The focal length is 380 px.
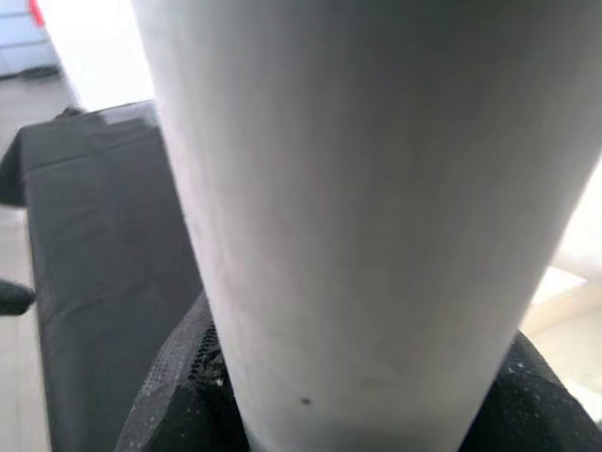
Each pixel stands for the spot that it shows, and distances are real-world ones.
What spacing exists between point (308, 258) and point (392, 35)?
0.079 feet

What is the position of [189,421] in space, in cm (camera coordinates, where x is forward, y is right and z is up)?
(5.7, -1.7, -3.0)

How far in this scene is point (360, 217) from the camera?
0.040 meters

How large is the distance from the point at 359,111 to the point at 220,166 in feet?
0.053

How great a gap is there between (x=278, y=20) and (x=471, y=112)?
1.9 centimetres

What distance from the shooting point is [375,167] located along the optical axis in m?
0.038

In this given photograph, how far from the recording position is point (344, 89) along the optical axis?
3.5 cm

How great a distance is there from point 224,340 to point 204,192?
0.95 inches

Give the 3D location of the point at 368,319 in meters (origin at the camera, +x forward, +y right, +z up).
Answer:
(0.047, 0.008, -0.012)

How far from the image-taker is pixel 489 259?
1.75 inches

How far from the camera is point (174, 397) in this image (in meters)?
0.058

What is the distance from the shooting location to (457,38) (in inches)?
1.28

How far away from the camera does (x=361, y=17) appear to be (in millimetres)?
32

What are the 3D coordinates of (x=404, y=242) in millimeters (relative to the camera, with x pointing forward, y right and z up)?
(41, 11, -2)

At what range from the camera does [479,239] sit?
0.042 metres

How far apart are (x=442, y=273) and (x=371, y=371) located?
1.8 centimetres

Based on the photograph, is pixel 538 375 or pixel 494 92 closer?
pixel 494 92

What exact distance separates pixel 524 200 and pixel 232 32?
0.035 m

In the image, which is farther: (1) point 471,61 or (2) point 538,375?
(2) point 538,375

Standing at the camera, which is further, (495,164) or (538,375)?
(538,375)

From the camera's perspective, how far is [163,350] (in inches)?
2.64
